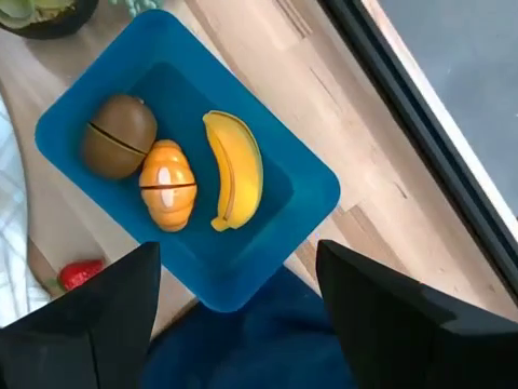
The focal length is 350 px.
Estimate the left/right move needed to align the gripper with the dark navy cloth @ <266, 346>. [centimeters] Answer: 3.3 to the right
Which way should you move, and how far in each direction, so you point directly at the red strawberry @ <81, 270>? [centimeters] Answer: 11.3 to the left; 9.8 down
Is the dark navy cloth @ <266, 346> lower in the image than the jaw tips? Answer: yes
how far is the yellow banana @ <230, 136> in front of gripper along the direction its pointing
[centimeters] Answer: 17.7
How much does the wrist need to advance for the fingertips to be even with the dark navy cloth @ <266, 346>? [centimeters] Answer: 12.2
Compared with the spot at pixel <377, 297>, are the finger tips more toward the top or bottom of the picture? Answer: top
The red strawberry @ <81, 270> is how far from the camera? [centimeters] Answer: 27.7
